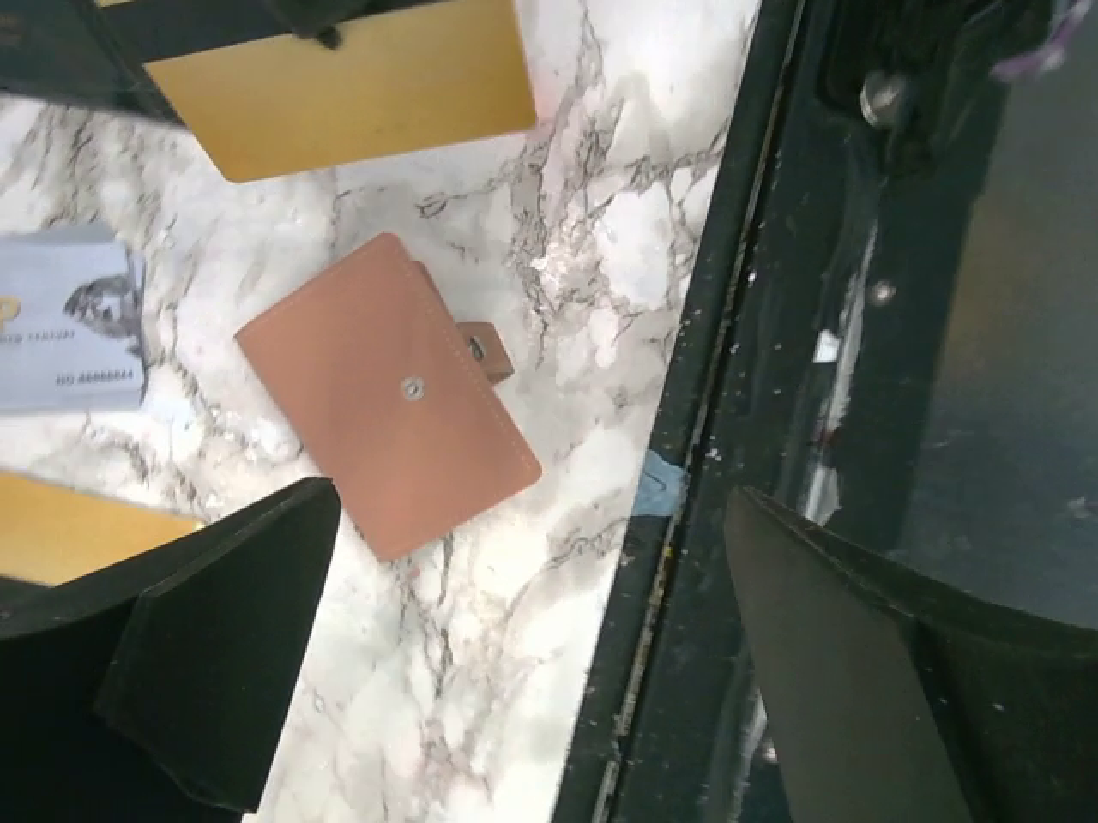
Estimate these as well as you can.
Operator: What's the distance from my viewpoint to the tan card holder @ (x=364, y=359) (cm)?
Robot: From where the picture was taken, the tan card holder @ (x=364, y=359) is about 24.2 cm away.
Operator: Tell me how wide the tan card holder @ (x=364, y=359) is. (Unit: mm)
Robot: The real-world width of the tan card holder @ (x=364, y=359) is close to 85 mm.
